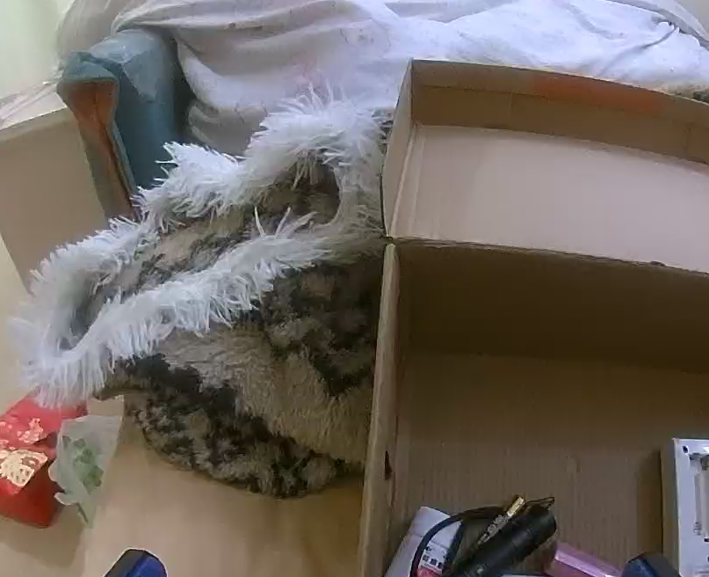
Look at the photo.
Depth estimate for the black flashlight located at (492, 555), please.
22.5 centimetres
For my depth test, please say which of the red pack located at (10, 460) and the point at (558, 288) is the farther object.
The red pack located at (10, 460)
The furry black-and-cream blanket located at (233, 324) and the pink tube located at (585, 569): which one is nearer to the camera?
The pink tube
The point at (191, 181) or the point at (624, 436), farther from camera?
The point at (191, 181)
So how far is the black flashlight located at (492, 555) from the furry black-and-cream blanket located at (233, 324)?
18.4 centimetres
